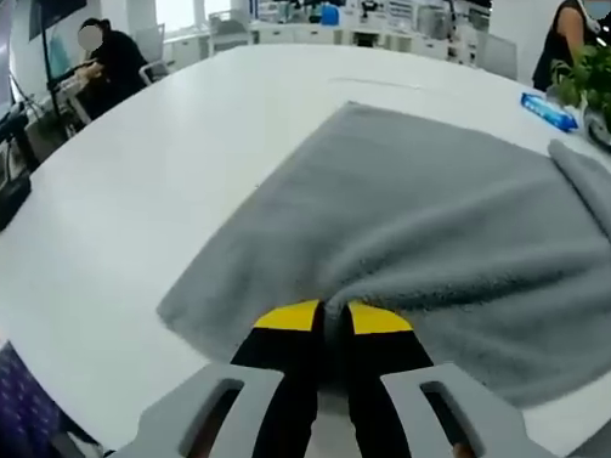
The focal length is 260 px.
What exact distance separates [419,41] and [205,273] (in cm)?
282.9

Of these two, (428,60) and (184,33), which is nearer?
(428,60)

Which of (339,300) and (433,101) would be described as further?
(433,101)

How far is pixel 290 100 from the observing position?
0.340 metres

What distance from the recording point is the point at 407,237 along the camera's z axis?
14.4cm

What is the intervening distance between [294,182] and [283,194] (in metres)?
0.015

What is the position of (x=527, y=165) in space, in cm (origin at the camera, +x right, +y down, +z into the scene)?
(23.0, -5.8, 18.8)

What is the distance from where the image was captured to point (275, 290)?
130mm

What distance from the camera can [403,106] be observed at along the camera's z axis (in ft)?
1.091

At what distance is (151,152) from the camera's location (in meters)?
0.249

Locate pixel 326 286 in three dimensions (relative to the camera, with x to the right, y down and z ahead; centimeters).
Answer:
(1.0, 2.9, 13.0)

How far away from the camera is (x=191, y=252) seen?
154 mm

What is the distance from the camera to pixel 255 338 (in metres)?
0.087

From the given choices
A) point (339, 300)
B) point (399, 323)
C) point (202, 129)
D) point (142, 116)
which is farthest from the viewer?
point (142, 116)

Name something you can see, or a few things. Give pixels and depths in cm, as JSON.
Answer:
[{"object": "white table", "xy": [148, 182], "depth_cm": 20.8}, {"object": "towel", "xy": [450, 220], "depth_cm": 15.0}]

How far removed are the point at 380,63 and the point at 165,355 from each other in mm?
751

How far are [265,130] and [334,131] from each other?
8.1 centimetres

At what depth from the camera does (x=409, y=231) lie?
0.480 feet
